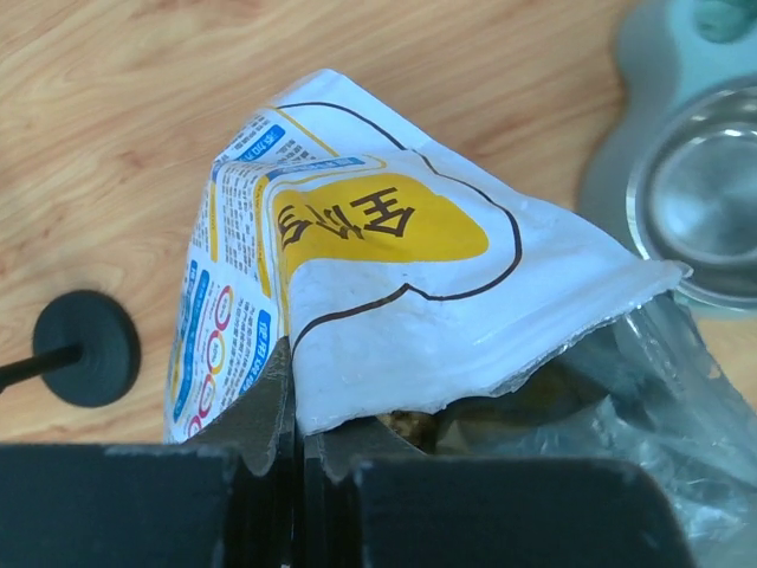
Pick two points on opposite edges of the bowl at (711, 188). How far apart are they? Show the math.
True size ≈ 12.5 cm
Edge pixels: (712, 89), (712, 305)
Size in the image = 305 − 89 = 216 px
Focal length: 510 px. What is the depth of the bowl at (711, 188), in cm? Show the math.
Depth = focal length × true size ÷ size in the image = 510 × 12.5 ÷ 216 = 29.5 cm
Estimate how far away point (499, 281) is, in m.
0.12
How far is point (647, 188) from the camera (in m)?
0.31
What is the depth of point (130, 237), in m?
0.45
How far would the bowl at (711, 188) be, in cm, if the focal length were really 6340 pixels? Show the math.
Depth = focal length × true size ÷ size in the image = 6340 × 12.5 ÷ 216 = 366.9 cm
